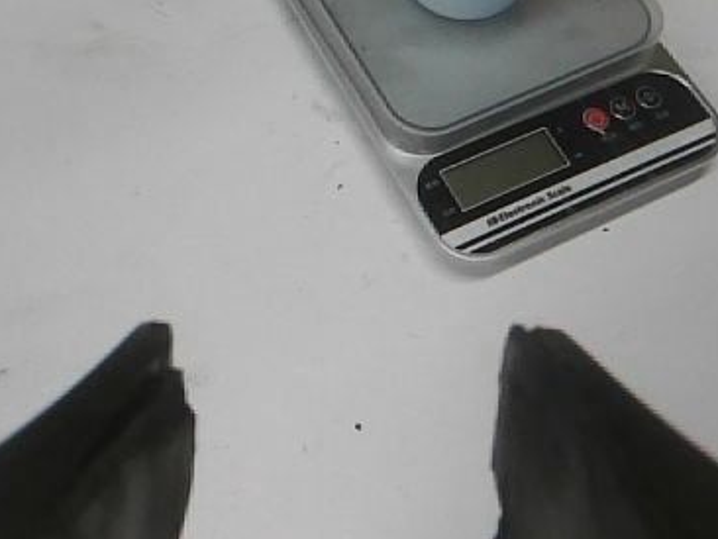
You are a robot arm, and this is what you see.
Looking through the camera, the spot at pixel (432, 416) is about 38.1 cm away.
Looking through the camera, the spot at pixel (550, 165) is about 40.7 cm away.
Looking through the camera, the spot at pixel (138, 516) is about 10.2 cm away.
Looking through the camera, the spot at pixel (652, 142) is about 41.7 cm away.
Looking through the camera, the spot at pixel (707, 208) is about 42.9 cm away.
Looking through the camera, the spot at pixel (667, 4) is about 47.6 cm away.
